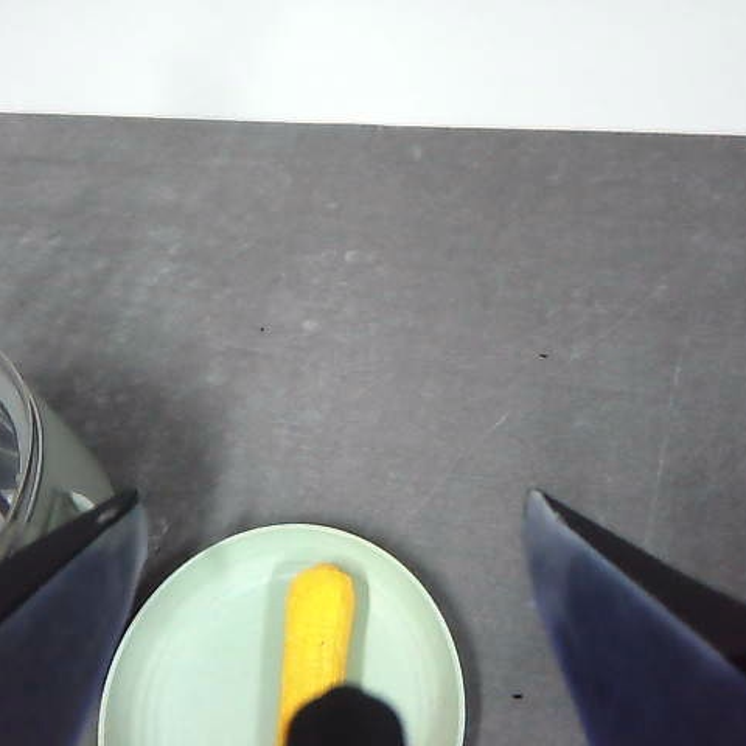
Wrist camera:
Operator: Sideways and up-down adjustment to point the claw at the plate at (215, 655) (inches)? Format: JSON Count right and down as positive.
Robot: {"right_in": -3, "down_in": 9}
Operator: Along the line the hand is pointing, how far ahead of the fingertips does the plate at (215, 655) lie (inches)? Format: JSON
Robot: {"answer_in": 8}
